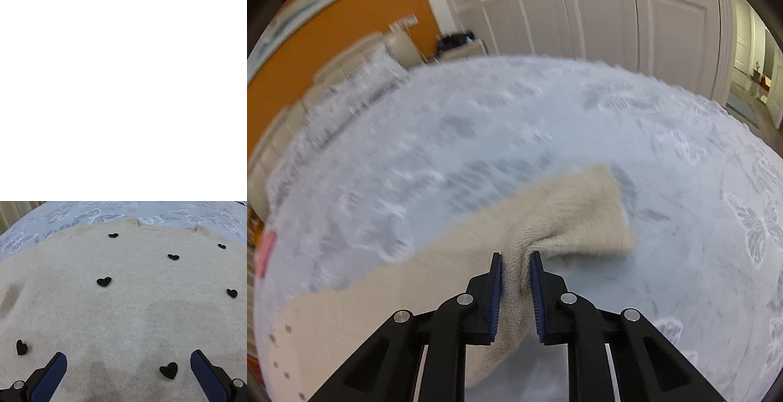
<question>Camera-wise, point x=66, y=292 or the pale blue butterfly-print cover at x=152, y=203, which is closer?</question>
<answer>point x=66, y=292</answer>
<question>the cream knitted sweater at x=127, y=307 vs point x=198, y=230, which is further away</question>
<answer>point x=198, y=230</answer>
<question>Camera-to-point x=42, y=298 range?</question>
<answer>0.186 meters</answer>
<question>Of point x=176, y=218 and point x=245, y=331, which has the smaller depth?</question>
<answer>point x=245, y=331</answer>
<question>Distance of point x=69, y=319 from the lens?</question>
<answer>0.165 meters</answer>
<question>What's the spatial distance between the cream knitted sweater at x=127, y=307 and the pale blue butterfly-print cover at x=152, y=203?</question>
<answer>0.492 meters</answer>
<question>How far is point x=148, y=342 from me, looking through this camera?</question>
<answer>0.147 meters</answer>
